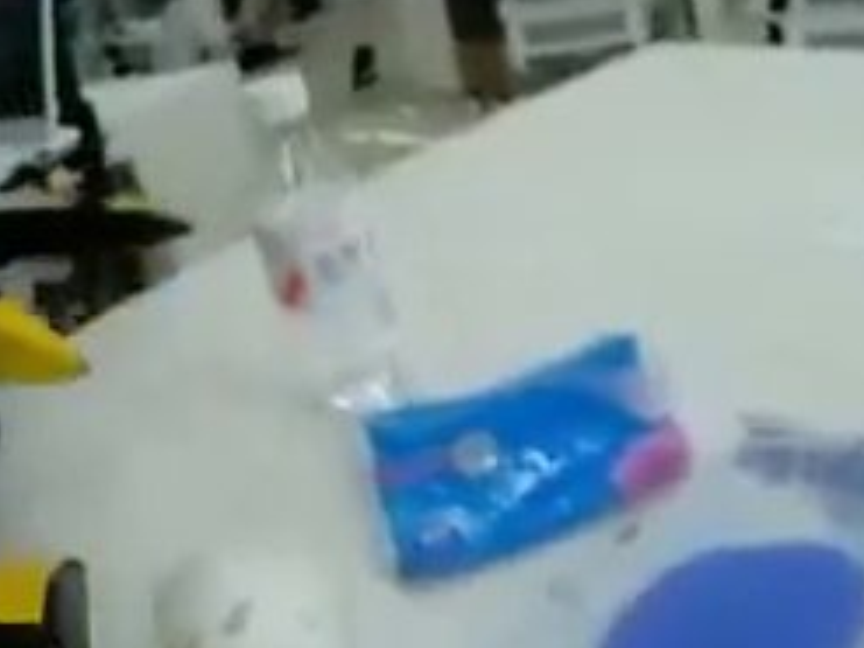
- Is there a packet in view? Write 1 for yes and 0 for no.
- 1
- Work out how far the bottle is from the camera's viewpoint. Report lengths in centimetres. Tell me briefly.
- 35.6 centimetres.
